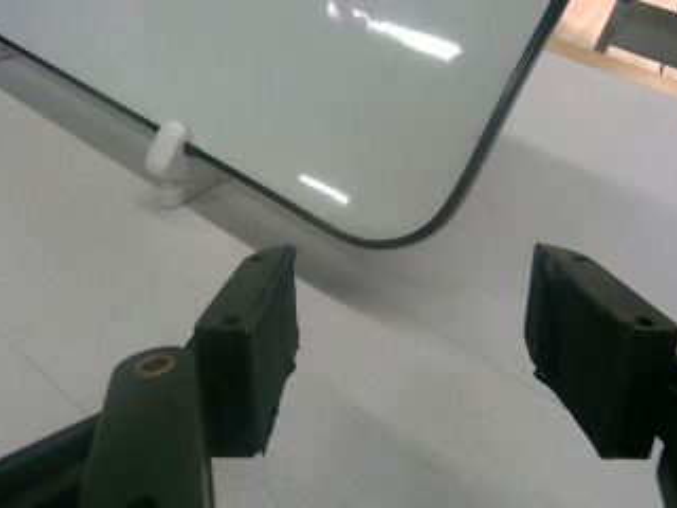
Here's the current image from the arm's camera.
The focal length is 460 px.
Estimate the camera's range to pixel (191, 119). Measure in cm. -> 18.9 centimeters
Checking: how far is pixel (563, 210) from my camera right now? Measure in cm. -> 22.4 centimeters
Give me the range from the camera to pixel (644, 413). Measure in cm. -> 6.9 centimeters
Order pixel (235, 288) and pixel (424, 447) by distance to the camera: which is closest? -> pixel (235, 288)
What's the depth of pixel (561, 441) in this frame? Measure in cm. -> 14.3 centimeters
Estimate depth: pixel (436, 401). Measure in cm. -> 15.0 centimeters
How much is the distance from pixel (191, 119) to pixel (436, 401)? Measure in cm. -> 14.3 centimeters
